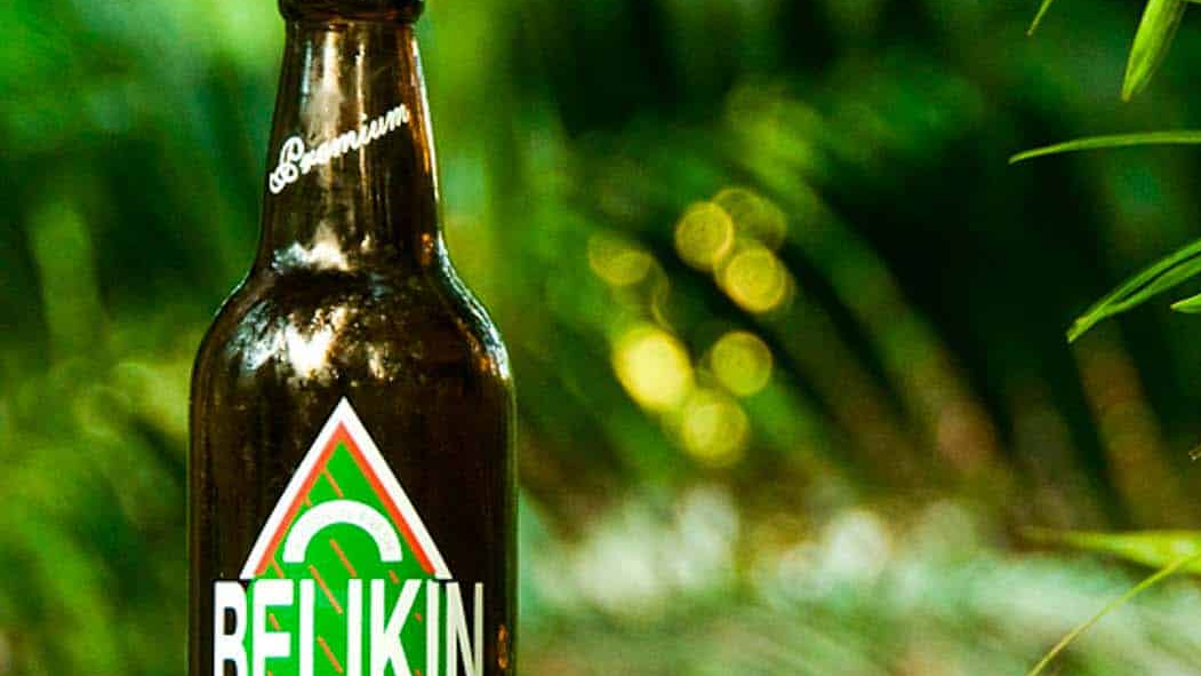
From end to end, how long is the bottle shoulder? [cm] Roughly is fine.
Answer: 5cm
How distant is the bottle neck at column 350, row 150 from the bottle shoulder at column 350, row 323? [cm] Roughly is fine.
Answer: 4cm
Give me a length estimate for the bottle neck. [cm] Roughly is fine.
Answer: 5cm
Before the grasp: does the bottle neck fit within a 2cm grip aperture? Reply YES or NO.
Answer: NO
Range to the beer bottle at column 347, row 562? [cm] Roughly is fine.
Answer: 77cm
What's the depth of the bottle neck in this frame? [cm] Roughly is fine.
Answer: 83cm
